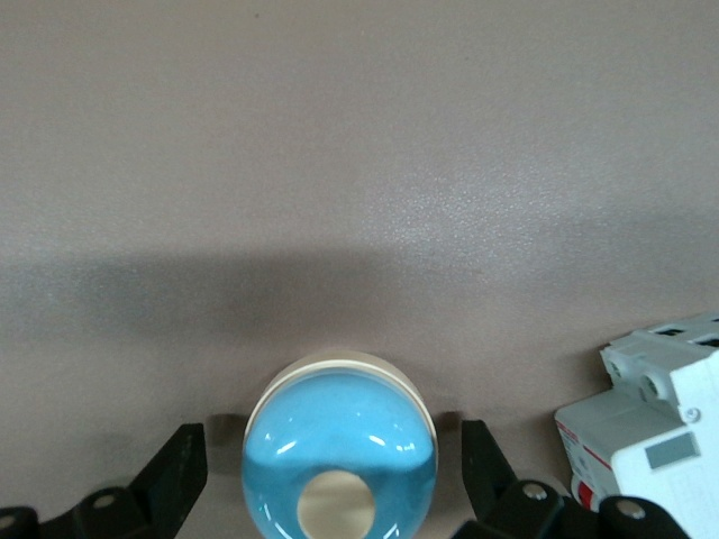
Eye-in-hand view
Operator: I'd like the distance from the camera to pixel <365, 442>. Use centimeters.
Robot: 11.5 cm from the camera.
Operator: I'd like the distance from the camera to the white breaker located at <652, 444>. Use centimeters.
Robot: 11.7 cm from the camera.
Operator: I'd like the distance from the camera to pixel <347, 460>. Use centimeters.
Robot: 11.3 cm from the camera.
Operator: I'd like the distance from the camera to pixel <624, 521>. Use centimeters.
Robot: 9.2 cm from the camera.
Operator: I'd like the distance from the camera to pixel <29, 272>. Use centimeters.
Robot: 14.6 cm from the camera.
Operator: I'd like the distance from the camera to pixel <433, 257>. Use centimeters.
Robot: 14.9 cm from the camera.
